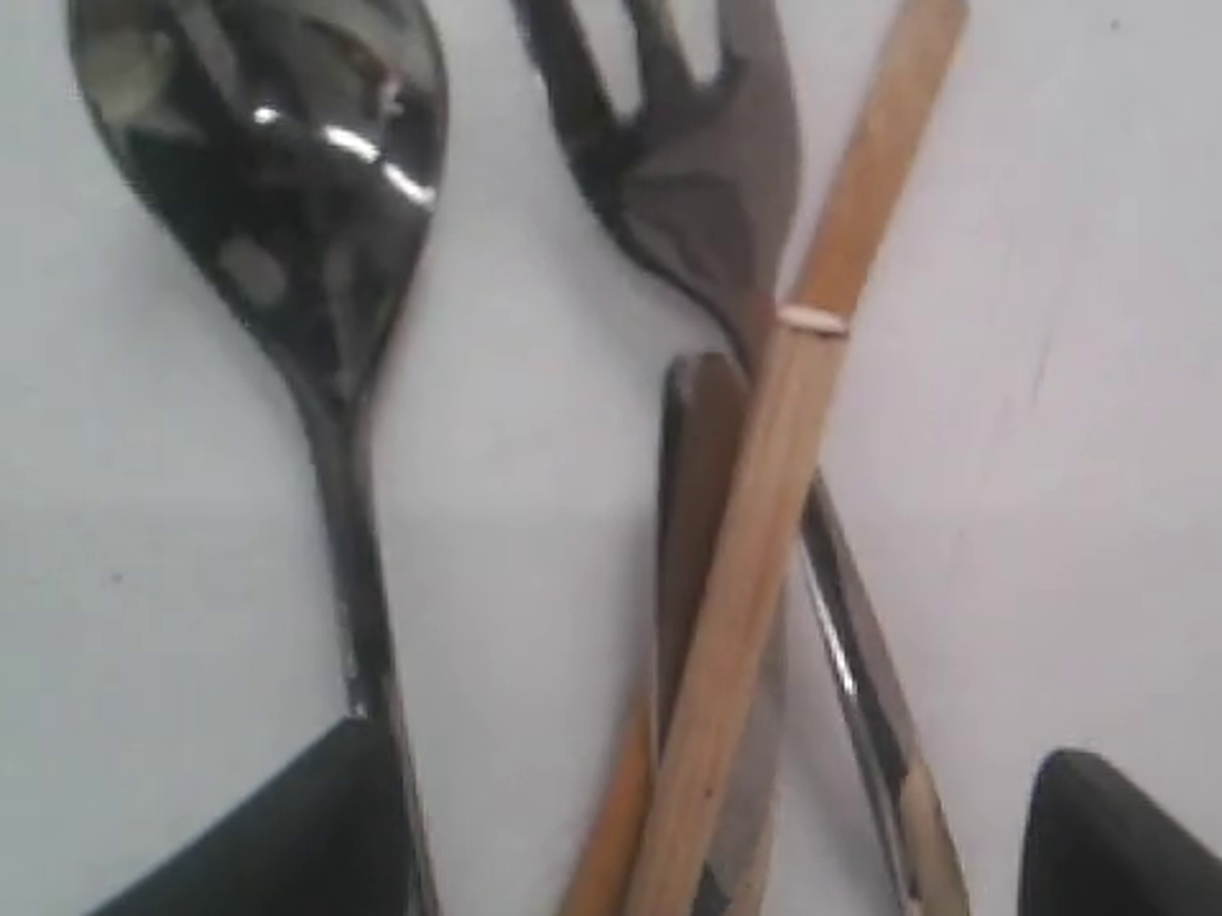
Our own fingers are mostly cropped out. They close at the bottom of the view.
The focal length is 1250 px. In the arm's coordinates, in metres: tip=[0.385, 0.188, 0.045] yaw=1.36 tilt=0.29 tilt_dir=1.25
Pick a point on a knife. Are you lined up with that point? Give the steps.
Knife: at (702, 486)
Going straight down, the gripper lands at: (645, 722)
Error right in the picture ≈ 0.006 m
Error up in the picture ≈ 0.029 m
Picture right, in the arm's axes = (cos(yaw), sin(yaw)) = (cos(1.36), sin(1.36)) = (0.209, 0.978)
Picture up, in the arm's axes = (-sin(yaw), cos(yaw)) = (-0.978, 0.209)
Move = error right × picture right + error up × picture up = 0.006 × (0.209, 0.978) + 0.029 × (-0.978, 0.209) = (-0.027, 0.012) m
New position = tip + move = (0.385, 0.188) + (-0.027, 0.012) = (0.358, 0.200) m
Distance to move = √((-0.027)² + 0.012²) = 0.030 m
Lined up (within 0.02 m)? 0.030 ≥ 0.02, so no
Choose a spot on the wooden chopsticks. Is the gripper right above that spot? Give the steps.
Wooden chopsticks: at (761, 565)
Going straight down, the gripper lands at: (645, 722)
Error right in the picture ≈ 0.012 m
Error up in the picture ≈ 0.021 m
Picture right, in the arm's axes = (cos(yaw), sin(yaw)) = (cos(1.36), sin(1.36)) = (0.209, 0.978)
Picture up, in the arm's axes = (-sin(yaw), cos(yaw)) = (-0.978, 0.209)
Move = error right × picture right + error up × picture up = 0.012 × (0.209, 0.978) + 0.021 × (-0.978, 0.209) = (-0.018, 0.016) m
New position = tip + move = (0.385, 0.188) + (-0.018, 0.016) = (0.367, 0.204) m
Distance to move = √((-0.018)² + 0.016²) = 0.024 m
Lined up (within 0.02 m)? 0.024 ≥ 0.02, so no
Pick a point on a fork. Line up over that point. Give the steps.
Fork: at (687, 154)
Going straight down, the gripper lands at: (645, 722)
Error right in the picture ≈ 0.006 m
Error up in the picture ≈ 0.064 m
Picture right, in the arm's axes = (cos(yaw), sin(yaw)) = (cos(1.36), sin(1.36)) = (0.209, 0.978)
Picture up, in the arm's axes = (-sin(yaw), cos(yaw)) = (-0.978, 0.209)
Move = error right × picture right + error up × picture up = 0.006 × (0.209, 0.978) + 0.064 × (-0.978, 0.209) = (-0.061, 0.019) m
New position = tip + move = (0.385, 0.188) + (-0.061, 0.019) = (0.324, 0.207) m
Distance to move = √((-0.061)² + 0.019²) = 0.064 m
Lined up before the move (within 0.02 m)? 0.064 ≥ 0.02, so no
